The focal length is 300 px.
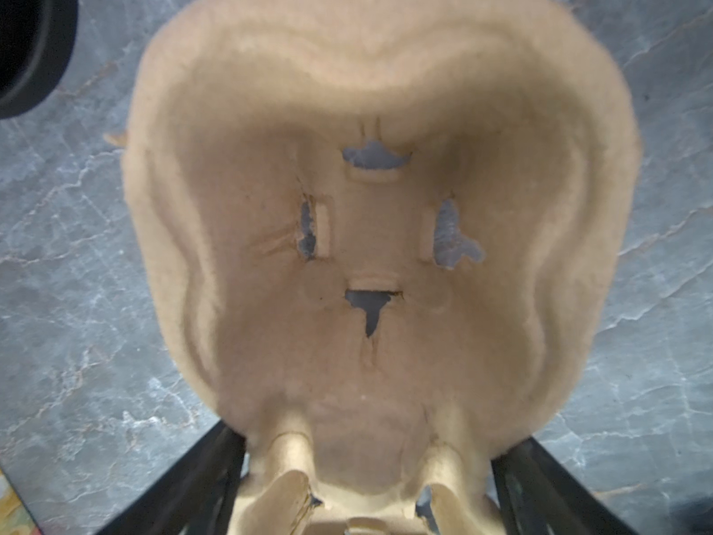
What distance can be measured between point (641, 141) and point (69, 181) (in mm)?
204

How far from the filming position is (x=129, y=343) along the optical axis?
0.447 ft

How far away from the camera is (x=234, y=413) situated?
0.07 m

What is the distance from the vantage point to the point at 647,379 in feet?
0.38

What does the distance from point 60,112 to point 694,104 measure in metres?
0.21

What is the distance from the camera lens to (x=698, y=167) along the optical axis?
93mm

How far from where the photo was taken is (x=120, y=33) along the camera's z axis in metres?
0.10

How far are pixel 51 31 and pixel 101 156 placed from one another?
1.42 inches

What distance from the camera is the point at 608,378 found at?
116 millimetres

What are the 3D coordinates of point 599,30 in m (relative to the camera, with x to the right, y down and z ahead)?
(0.073, -0.067, 0.086)

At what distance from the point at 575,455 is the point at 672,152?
116 mm

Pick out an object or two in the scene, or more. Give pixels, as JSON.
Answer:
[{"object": "brown pulp cup carrier", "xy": [378, 231]}]

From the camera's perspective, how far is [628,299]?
4.20 inches

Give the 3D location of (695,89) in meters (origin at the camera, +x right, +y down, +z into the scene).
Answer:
(0.105, -0.051, 0.087)

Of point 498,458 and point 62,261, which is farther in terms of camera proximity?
point 62,261

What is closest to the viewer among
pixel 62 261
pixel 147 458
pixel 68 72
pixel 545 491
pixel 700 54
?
pixel 545 491

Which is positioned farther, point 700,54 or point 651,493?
point 651,493

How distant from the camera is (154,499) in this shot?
68 mm
